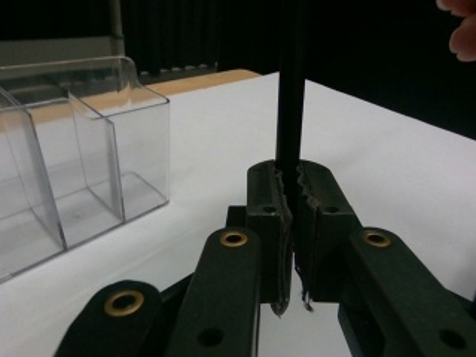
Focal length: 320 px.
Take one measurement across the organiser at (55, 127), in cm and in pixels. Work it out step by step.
True span ≈ 12.0 cm
Edge pixels: (46, 64), (64, 251)
Apparent span = √((64 - 46)² + (251 - 64)²) = 188 px
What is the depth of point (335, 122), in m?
0.448
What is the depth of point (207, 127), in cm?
38.6
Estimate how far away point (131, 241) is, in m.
0.224
